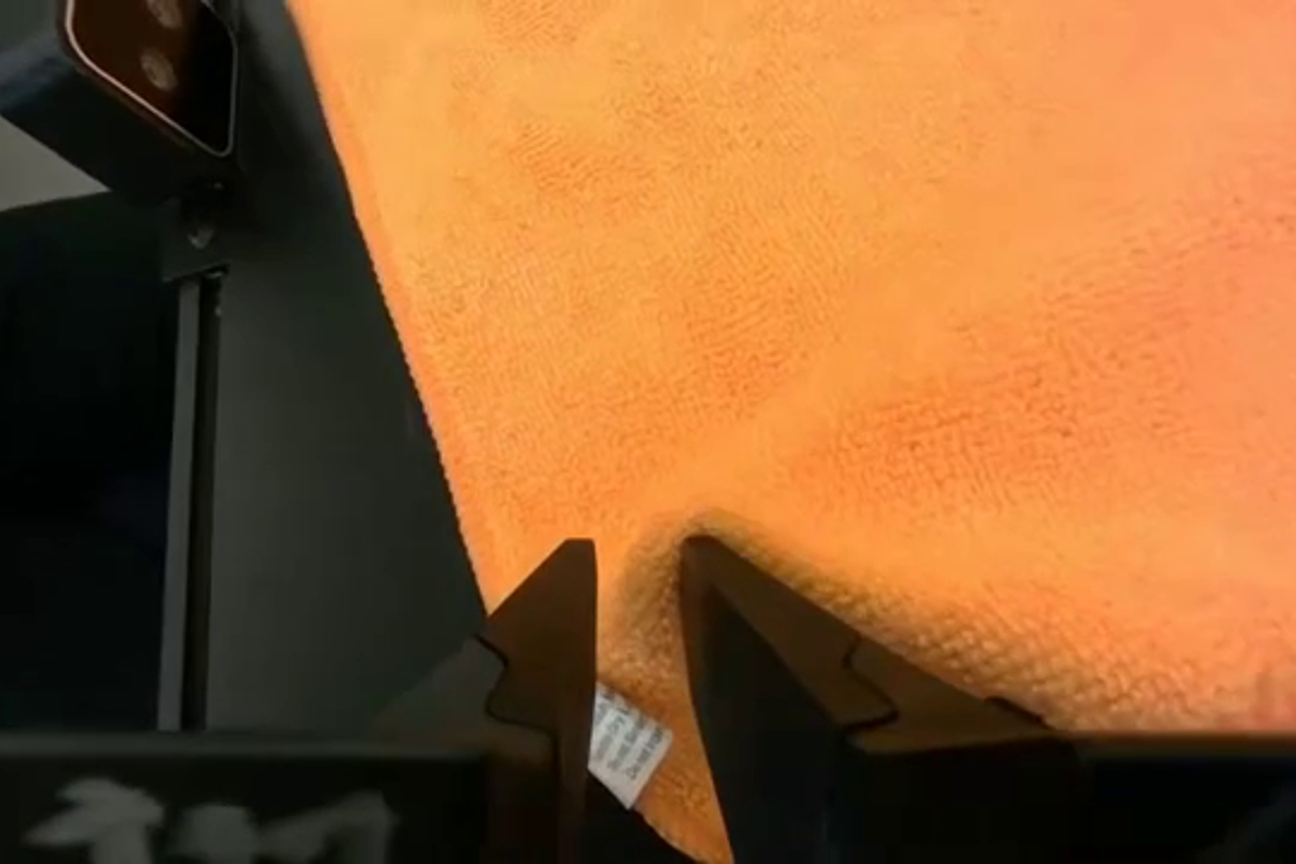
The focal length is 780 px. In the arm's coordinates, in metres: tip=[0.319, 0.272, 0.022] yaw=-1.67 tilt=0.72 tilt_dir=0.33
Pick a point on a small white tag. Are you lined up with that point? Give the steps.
Small white tag: pixel (620, 745)
Spot straight below the gripper: (642, 571)
Offset right in the picture ≈ -0.004 m
Offset up in the picture ≈ -0.023 m
Picture right, in the arm's axes = (cos(yaw), sin(yaw)) = (cos(-1.67), sin(-1.67)) = (-0.099, -0.995)
Picture up, in the arm's axes = (-sin(yaw), cos(yaw)) = (0.995, -0.099)
Move = offset right · picture right + offset up · picture up = -0.004 · (-0.099, -0.995) + (-0.023) · (0.995, -0.099) = (-0.022, 0.006) m
Goal = tip + move = (0.319, 0.272) + (-0.022, 0.006) = (0.297, 0.278) m
Length of the move = √((-0.022)² + 0.006²) = 0.023 m
Lined up (within 0.02 m)? 0.023 ≥ 0.02, so no
